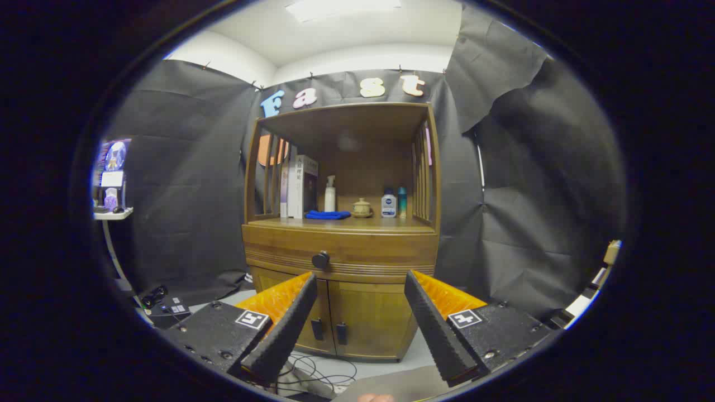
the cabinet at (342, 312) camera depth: 43.3 cm
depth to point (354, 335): 43.1 cm
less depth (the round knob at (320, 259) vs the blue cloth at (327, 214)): the round knob
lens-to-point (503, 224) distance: 70.0 cm
